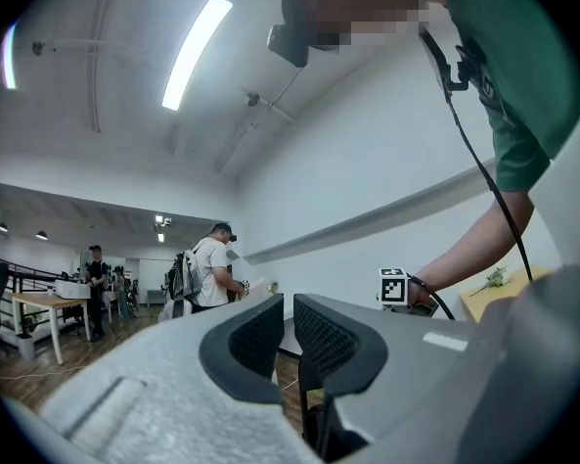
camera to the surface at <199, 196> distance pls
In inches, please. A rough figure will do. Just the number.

94

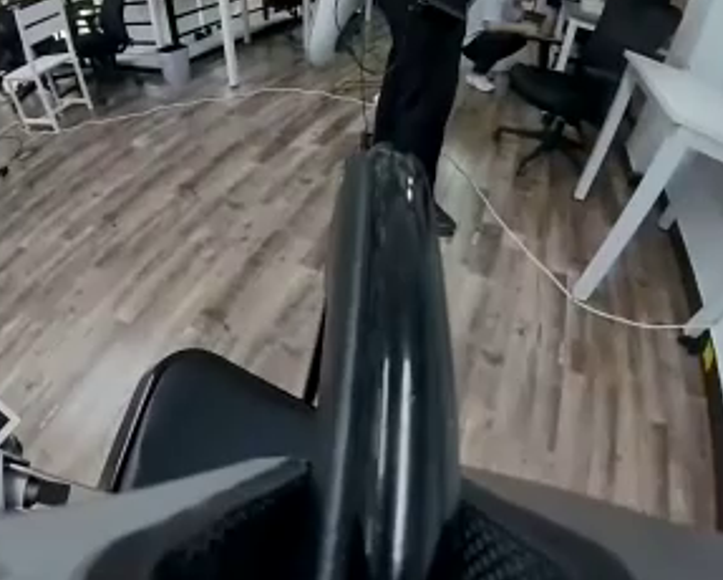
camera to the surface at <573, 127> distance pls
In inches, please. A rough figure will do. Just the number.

82

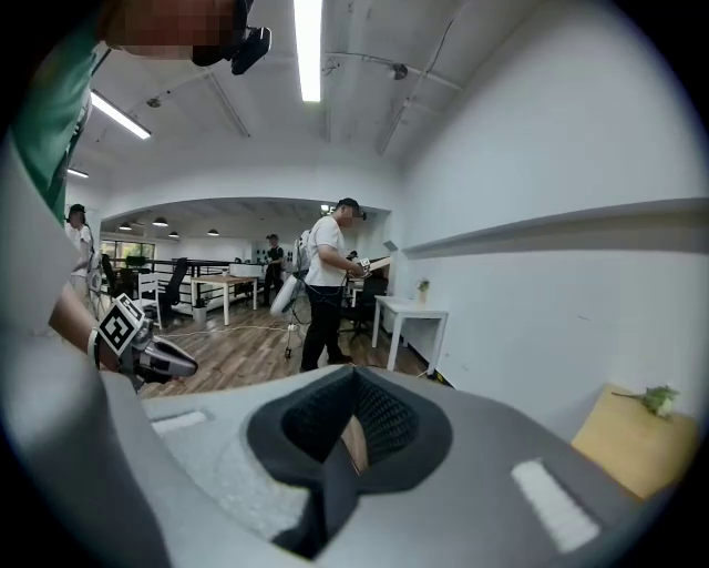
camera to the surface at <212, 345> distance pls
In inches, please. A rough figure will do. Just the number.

69

